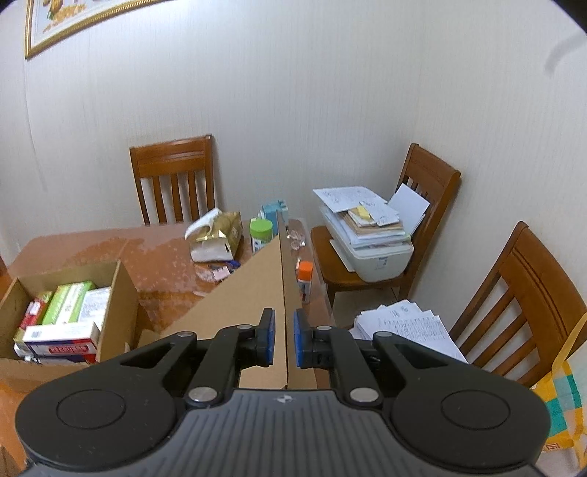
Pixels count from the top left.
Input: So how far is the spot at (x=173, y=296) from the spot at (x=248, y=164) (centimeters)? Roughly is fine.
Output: The straight-line distance between the spot at (x=173, y=296) and the spot at (x=248, y=164) is 86 centimeters.
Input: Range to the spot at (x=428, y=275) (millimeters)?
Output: The z-distance from the camera to the spot at (x=428, y=275) is 1100 millimeters.
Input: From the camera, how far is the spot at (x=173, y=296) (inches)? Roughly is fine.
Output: Looking through the camera, the spot at (x=173, y=296) is about 20 inches away.
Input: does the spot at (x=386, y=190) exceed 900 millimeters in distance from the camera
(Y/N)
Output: Y.
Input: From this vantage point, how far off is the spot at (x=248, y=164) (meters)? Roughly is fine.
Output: The distance from the camera to the spot at (x=248, y=164) is 1.20 meters.
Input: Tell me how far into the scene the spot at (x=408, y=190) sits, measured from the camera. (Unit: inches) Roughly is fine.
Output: The z-distance from the camera to the spot at (x=408, y=190) is 43 inches.
